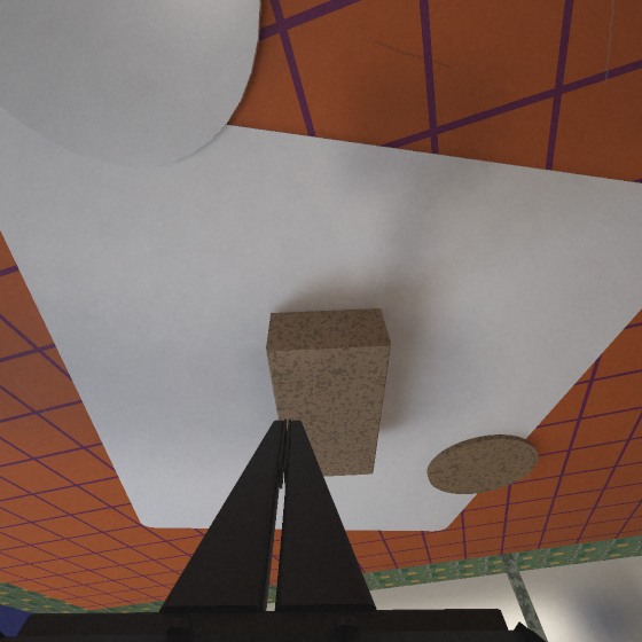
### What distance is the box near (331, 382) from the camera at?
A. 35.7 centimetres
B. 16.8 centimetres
B

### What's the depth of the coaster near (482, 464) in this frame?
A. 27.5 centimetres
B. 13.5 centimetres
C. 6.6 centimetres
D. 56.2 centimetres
A

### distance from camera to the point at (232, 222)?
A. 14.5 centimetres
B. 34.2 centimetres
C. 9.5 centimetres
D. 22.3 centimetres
A

